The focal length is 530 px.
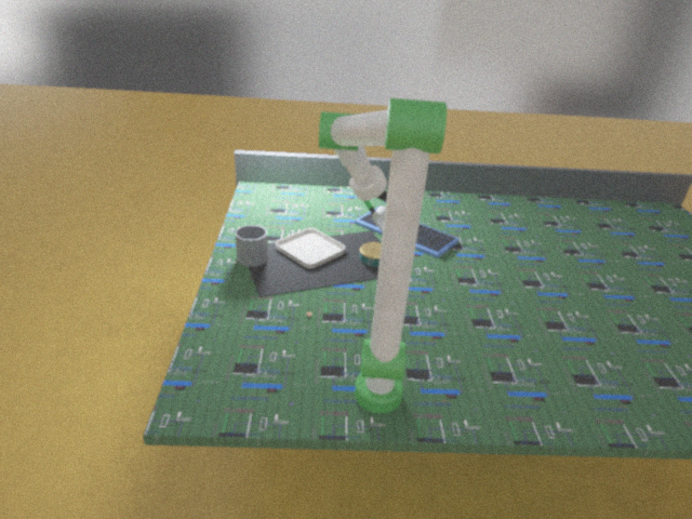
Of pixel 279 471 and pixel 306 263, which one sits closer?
pixel 306 263

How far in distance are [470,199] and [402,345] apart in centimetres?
101.9

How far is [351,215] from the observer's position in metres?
1.716

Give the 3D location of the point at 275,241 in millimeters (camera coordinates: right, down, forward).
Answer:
(-207, -52, 1547)

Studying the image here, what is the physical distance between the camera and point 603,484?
1.860 meters

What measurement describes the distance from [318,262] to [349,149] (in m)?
0.465

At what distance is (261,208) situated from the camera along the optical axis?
172.3cm

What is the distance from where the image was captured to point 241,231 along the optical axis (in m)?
1.443

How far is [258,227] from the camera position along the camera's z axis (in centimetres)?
144.8

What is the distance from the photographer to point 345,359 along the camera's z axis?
3.750ft

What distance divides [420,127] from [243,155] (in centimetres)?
121.9

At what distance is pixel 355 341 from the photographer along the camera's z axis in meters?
1.196

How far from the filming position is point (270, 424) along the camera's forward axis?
0.983 metres

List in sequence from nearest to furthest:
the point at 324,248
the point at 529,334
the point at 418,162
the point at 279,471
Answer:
the point at 418,162 < the point at 529,334 < the point at 324,248 < the point at 279,471

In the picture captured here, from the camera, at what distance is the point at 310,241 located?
154.9cm

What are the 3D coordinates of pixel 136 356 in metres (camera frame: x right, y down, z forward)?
(-0.893, 0.413, 2.259)

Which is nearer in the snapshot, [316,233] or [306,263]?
[306,263]

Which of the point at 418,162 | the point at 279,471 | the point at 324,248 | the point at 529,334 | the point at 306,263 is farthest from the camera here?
the point at 279,471

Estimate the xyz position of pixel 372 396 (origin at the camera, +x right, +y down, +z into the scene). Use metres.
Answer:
(0.051, 0.261, 1.011)

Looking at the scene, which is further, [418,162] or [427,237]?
[427,237]

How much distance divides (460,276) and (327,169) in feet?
2.190

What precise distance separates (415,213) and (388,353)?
288mm

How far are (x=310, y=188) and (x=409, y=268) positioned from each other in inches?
42.09
